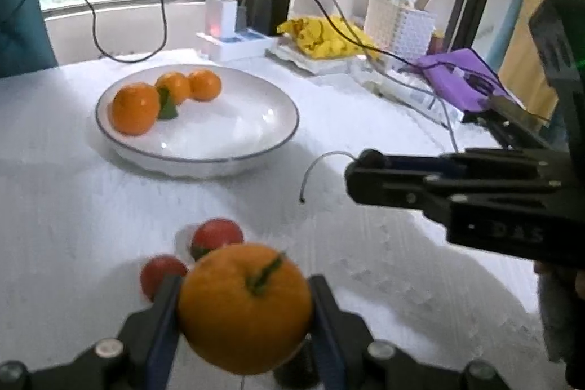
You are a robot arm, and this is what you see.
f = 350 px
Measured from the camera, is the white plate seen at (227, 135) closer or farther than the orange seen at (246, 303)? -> Farther
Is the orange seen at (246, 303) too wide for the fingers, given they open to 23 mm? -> Yep
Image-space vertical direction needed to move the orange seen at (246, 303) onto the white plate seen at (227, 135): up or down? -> Up
